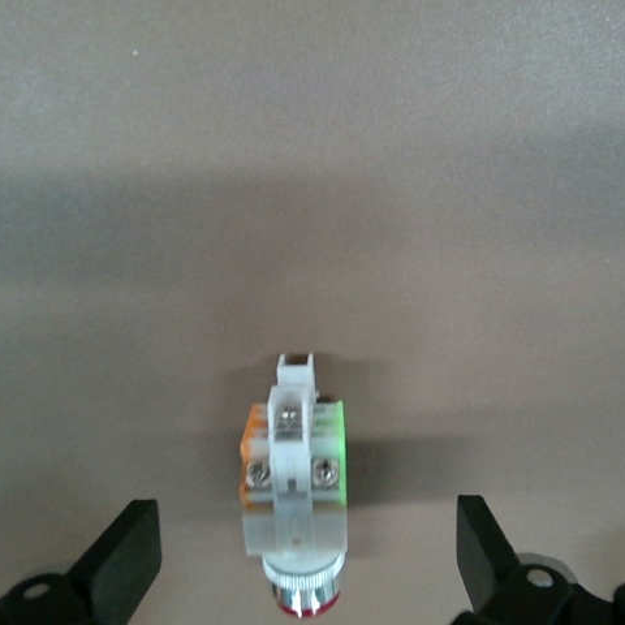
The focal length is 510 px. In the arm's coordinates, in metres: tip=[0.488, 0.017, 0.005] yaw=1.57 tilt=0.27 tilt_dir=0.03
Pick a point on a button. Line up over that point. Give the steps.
Button: pixel (292, 482)
Where the gripper would land: (311, 508)
Offset right in the image ≈ -0.004 m
Offset up in the image ≈ 0.026 m
Image right, in the arm's axes = (cos(yaw), sin(yaw)) = (cos(1.57), sin(1.57)) = (0.001, 1.000)
Image up, in the arm's axes = (-sin(yaw), cos(yaw)) = (-1.000, 0.001)
Move = offset right * image right + offset up * image up = -0.004 * (0.001, 1.000) + 0.026 * (-1.000, 0.001) = (-0.026, -0.004) m
New position = tip + move = (0.488, 0.017) + (-0.026, -0.004) = (0.462, 0.013) m
Distance to move = sqrt((-0.026)^2 + (-0.004)^2) = 0.026 m
Lined up before moving (within 0.02 m)? 0.026 >= 0.02, so no
